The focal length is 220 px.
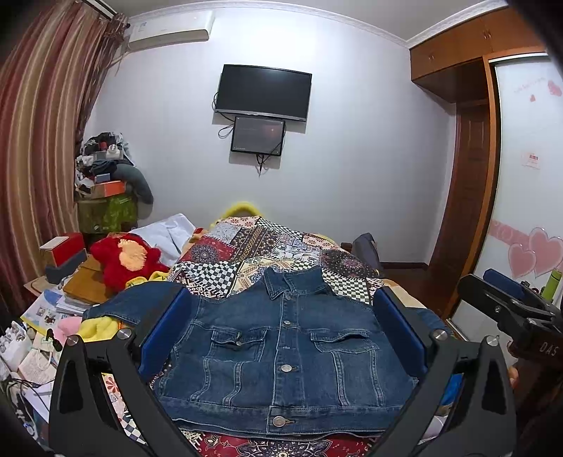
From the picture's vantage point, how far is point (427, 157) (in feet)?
5.96

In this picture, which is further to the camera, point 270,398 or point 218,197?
point 218,197

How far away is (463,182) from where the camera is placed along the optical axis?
64.15 inches

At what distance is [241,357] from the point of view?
0.38 m

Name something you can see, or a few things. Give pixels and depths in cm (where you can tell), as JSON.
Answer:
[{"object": "blue denim jacket", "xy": [282, 355], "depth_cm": 32.6}, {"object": "TV", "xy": [264, 91], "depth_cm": 147.6}, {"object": "red plush toy", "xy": [127, 260], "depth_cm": 60.7}, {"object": "patchwork bedspread", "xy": [267, 243], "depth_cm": 95.1}, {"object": "striped curtain", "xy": [39, 134]}, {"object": "wardrobe", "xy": [521, 169]}]

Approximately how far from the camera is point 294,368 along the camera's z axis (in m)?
0.28

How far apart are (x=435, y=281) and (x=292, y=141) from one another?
2.07 m

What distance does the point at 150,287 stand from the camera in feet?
1.61

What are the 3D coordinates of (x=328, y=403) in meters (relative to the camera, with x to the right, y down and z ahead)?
(0.064, 0.246, 0.220)

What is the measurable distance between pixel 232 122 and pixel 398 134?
1536 millimetres

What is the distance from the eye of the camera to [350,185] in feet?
6.05

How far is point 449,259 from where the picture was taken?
5.733 feet

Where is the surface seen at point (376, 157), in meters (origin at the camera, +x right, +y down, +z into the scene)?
(0.866, -0.630, 1.782)

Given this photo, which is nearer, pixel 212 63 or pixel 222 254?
pixel 222 254

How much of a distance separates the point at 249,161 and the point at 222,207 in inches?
17.77

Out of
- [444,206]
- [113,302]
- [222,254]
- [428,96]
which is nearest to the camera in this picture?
[113,302]

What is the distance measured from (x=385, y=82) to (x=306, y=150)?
110.1cm

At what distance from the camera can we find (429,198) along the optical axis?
195.5 cm
